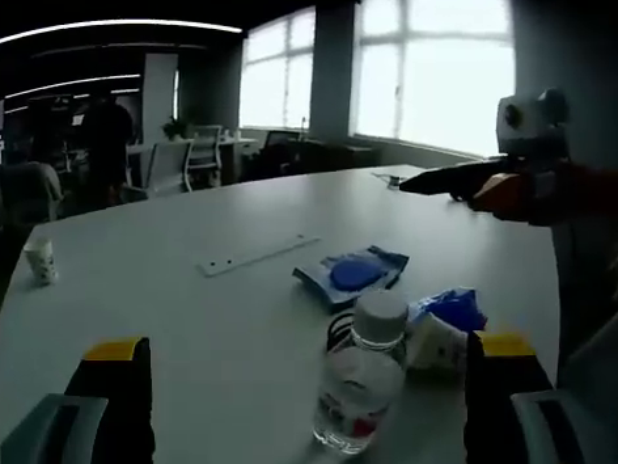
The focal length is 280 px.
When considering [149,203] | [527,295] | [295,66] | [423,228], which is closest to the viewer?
[527,295]

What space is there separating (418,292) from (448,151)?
2193 millimetres

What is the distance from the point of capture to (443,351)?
0.857 feet

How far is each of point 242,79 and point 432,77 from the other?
321.4cm

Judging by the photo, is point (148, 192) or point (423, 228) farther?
point (148, 192)

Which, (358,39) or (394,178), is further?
(358,39)

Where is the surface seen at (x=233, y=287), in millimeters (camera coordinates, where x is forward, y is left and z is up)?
(455, 128, -96)

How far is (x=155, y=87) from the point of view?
4.25 meters

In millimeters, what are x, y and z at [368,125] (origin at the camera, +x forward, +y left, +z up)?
(2787, -649, 1142)

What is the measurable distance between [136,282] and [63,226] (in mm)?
502

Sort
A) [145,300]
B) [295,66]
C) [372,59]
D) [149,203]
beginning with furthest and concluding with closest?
[295,66]
[372,59]
[149,203]
[145,300]

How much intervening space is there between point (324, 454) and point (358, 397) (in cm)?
11.9

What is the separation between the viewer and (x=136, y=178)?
2.67 meters

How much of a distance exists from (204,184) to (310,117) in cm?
159.4

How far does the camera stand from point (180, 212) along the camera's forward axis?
0.78m

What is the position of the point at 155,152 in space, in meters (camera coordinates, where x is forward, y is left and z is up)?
(1.659, 1.068, 0.544)

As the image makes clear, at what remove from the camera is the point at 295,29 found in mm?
3116

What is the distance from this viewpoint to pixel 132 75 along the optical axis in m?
4.06

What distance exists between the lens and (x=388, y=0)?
2097mm

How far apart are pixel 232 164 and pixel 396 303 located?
3.32m

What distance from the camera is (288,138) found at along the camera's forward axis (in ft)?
9.84

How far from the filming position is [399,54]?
7.446 feet

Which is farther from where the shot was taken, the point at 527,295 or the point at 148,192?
the point at 148,192
